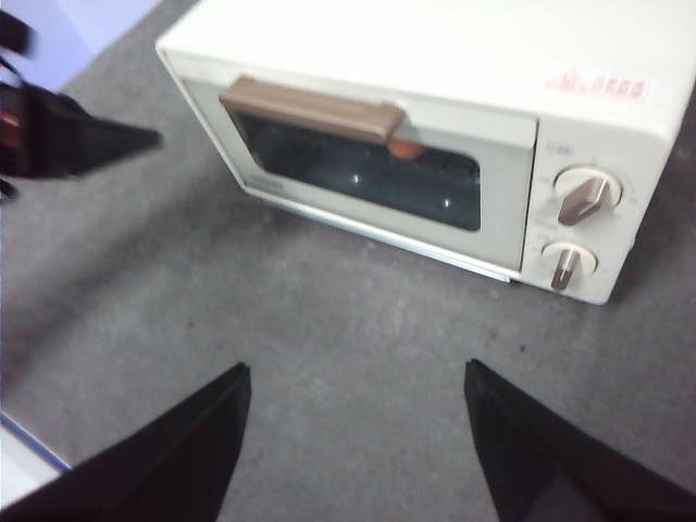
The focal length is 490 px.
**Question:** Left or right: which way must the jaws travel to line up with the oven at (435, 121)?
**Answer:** Right

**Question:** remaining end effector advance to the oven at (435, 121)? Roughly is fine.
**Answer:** 21 centimeters

